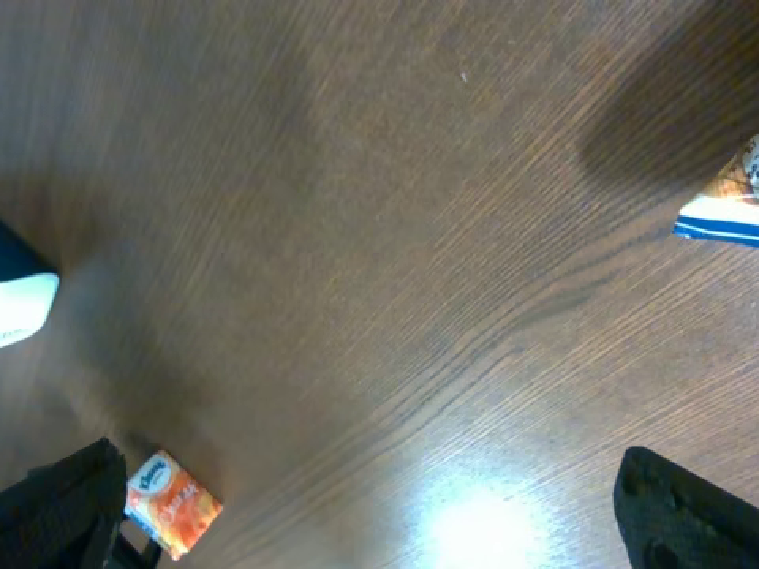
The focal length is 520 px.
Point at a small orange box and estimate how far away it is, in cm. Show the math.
Location: (174, 508)
Edge pixels: (137, 473), (200, 535)
Size in the image = √((200 − 137)² + (535 − 473)²) = 88 px
True size ≈ 7.5 cm
Depth = focal length × true size / size in the image = 520 × 7.5 / 88 = 44.3 cm
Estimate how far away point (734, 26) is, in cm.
19.0
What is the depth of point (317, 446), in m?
0.374
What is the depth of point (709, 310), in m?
0.234
